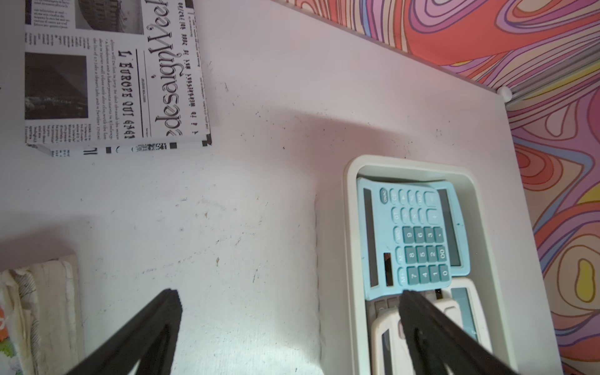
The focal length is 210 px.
For this image, is the camera closer to the spot at pixel x=383, y=118 or not, when compared with the spot at pixel x=211, y=120? (yes/no) -> no
For this image, is the camera closer to the spot at pixel x=540, y=54 or not, when compared with the spot at pixel x=159, y=362? (yes/no) -> no
For this image, is the camera closer to the spot at pixel x=118, y=73 or not, when compared with the spot at pixel x=386, y=363? (yes/no) -> no
Judge whether the spot at pixel x=360, y=285 lies more than 0.1 m away from the camera. (yes/no) -> yes
Find the distance between the spot at pixel x=383, y=118 and the spot at pixel x=159, y=362. [m] -> 0.486
